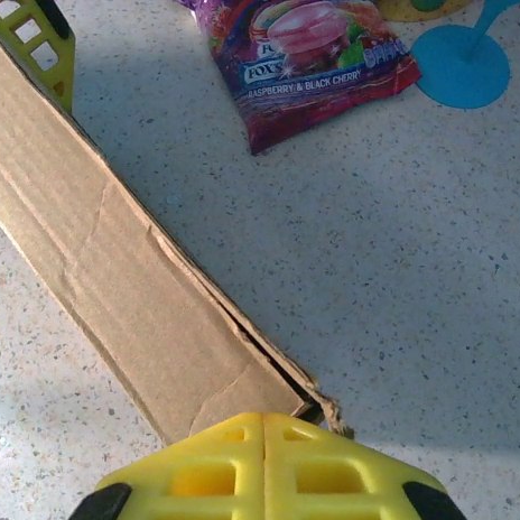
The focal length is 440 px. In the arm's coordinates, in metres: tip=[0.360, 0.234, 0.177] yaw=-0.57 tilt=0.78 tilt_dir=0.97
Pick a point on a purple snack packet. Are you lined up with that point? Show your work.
Purple snack packet: pixel (313, 56)
Going straight down, the gripper lands at: (253, 425)
Gap right in the image ≈ 0.037 m
Gap up in the image ≈ 0.224 m
Image right, in the arm's axes = (cos(yaw), sin(yaw)) = (cos(-0.57), sin(-0.57)) = (0.842, -0.540)
Image up, in the arm's axes = (-sin(yaw), cos(yaw)) = (0.540, 0.842)
Move = gap right * image right + gap up * image up = 0.037 * (0.842, -0.540) + 0.224 * (0.540, 0.842) = (0.152, 0.169) m
New position = tip + move = (0.360, 0.234) + (0.152, 0.169) = (0.512, 0.403) m
Length of the move = sqrt(0.152^2 + 0.169^2) = 0.227 m
Lined up (within 0.02 m)? 0.227 >= 0.02, so no
